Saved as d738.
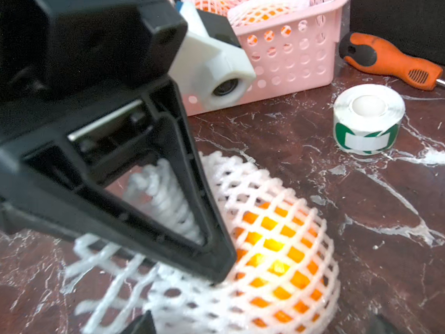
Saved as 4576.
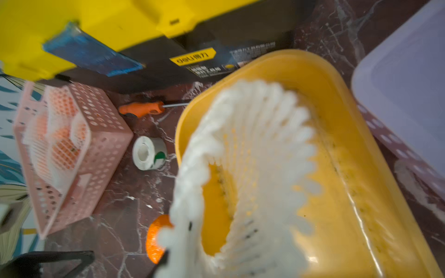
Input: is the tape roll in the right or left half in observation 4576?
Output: Left
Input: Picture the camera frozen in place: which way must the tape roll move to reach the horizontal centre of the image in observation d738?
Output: Left
